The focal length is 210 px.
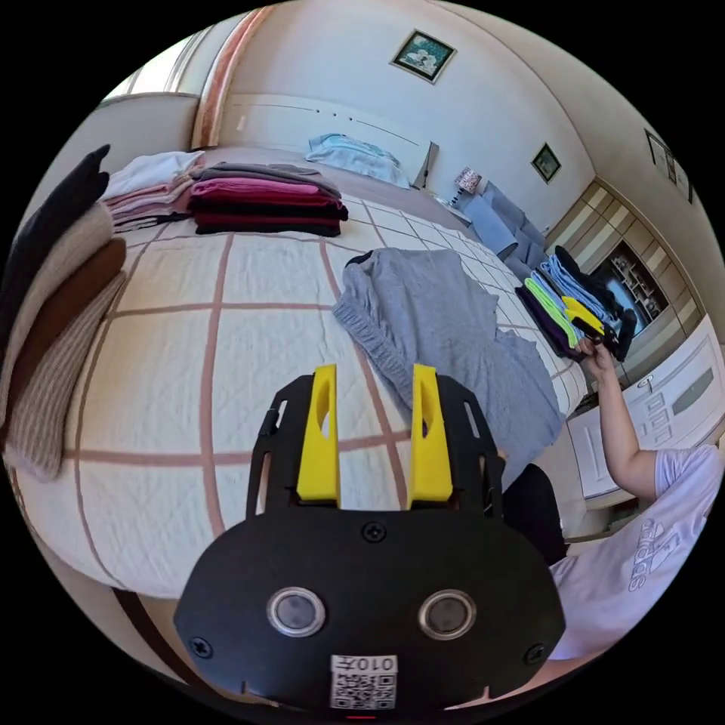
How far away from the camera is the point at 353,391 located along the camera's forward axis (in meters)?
0.239

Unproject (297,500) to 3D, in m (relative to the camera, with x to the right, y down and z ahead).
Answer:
(-0.023, 0.044, 0.061)

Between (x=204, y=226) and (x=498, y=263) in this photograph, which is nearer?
(x=204, y=226)

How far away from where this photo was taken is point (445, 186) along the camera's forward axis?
1658 mm

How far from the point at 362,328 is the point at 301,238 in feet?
0.840

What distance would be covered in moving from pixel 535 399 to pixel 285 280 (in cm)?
53.9

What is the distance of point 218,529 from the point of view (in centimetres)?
12.5

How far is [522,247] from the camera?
209.3 cm

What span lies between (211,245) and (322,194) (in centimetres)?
23.4

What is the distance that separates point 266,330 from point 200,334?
83 mm

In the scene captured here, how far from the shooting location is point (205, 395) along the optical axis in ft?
0.578

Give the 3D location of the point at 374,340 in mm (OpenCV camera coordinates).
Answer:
(12, -38, 274)

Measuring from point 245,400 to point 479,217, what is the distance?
2.569m

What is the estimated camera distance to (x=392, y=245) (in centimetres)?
50.5

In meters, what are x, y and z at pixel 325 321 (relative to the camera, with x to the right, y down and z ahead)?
(-0.053, -0.065, 0.283)

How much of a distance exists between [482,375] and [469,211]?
2.439 meters

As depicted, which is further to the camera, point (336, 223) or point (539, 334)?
point (539, 334)

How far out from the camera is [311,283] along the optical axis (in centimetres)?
31.4

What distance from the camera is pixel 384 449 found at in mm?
217

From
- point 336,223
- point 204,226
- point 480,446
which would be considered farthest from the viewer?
point 336,223

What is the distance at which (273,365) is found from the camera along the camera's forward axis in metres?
0.222

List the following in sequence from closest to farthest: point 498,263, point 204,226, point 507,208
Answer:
1. point 204,226
2. point 498,263
3. point 507,208

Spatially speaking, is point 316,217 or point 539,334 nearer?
point 316,217
